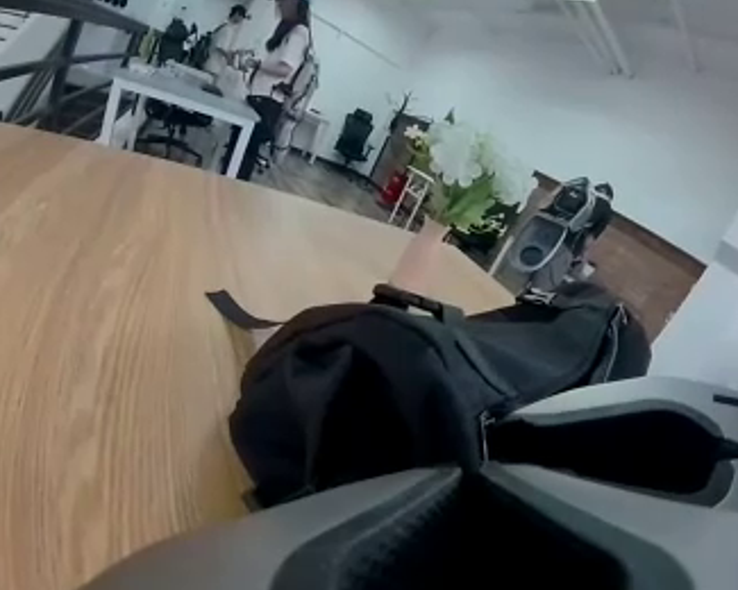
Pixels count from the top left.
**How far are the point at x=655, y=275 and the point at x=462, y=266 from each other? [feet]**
The distance of the point at x=655, y=275 from the point at x=462, y=266 is about 8.3 ft.

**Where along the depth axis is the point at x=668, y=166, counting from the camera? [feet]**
The point at x=668, y=166 sits 6.9 ft from the camera.

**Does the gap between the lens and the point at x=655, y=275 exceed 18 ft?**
no

